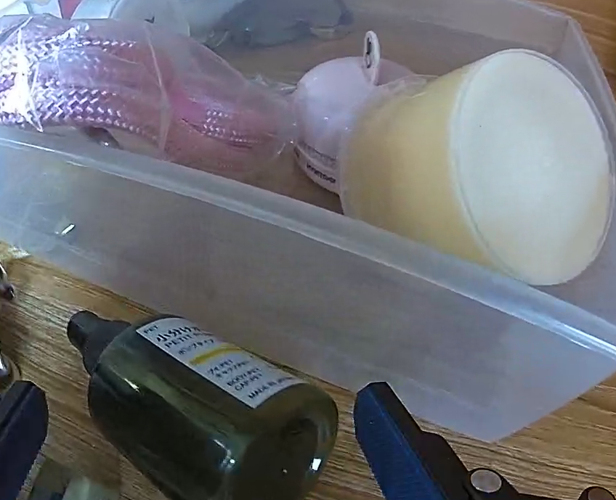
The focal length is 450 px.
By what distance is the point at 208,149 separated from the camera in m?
0.12

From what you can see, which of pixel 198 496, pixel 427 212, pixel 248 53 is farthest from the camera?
pixel 248 53

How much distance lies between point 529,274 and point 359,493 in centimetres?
7.5

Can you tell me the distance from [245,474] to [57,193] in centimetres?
8.3

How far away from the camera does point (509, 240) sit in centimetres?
9.4

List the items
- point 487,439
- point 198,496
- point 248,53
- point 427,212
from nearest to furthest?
1. point 198,496
2. point 427,212
3. point 487,439
4. point 248,53

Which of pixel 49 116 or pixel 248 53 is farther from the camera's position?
pixel 248 53

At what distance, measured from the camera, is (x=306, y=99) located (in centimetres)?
15.8

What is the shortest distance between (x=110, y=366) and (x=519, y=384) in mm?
94

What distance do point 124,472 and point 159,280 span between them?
0.06 metres

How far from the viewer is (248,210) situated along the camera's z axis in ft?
0.25

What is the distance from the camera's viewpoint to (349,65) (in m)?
0.17

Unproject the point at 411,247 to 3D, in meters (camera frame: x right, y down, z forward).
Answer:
(0.017, 0.000, 0.072)

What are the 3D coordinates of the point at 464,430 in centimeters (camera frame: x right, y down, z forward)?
(5.0, 5.3, 12.3)

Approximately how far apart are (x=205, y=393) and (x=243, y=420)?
11 mm

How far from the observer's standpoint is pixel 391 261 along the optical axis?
73mm

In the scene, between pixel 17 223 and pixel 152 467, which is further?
pixel 17 223

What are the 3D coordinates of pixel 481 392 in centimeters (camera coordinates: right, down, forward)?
(4.3, 3.2, 9.8)

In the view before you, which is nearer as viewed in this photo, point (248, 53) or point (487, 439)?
point (487, 439)

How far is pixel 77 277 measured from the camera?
15.7 centimetres

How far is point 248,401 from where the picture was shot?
0.08m

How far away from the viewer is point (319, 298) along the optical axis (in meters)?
0.09

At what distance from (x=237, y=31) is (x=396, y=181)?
16.6 centimetres
